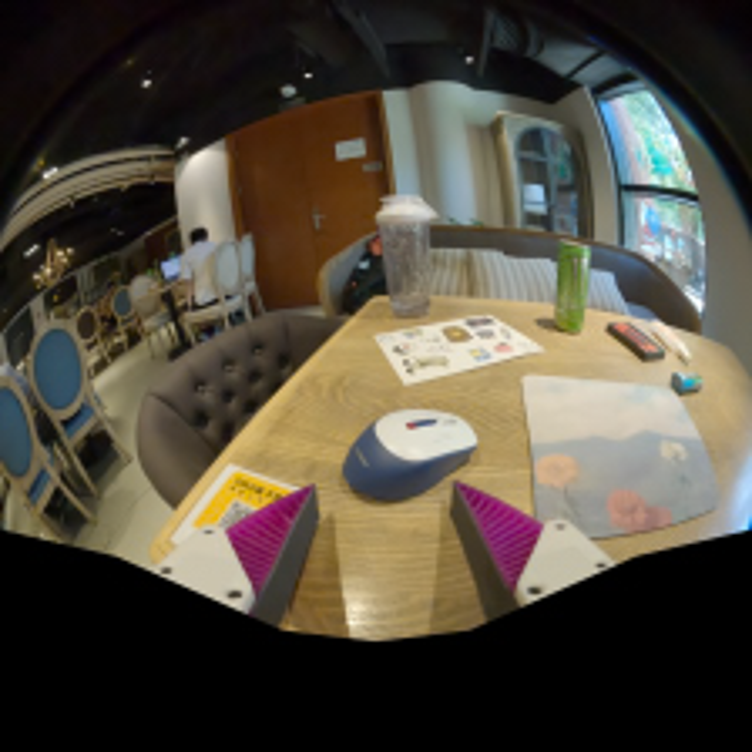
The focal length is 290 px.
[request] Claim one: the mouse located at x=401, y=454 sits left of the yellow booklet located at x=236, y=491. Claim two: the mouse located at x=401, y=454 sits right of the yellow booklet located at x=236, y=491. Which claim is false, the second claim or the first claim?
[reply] the first claim
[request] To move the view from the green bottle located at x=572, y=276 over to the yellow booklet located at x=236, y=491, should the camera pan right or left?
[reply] left
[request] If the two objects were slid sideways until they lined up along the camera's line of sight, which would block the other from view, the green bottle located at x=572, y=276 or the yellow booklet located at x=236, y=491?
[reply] the yellow booklet
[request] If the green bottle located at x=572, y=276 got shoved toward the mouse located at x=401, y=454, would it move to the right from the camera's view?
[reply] no
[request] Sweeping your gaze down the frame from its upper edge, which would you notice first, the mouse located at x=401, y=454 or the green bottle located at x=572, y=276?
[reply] the green bottle
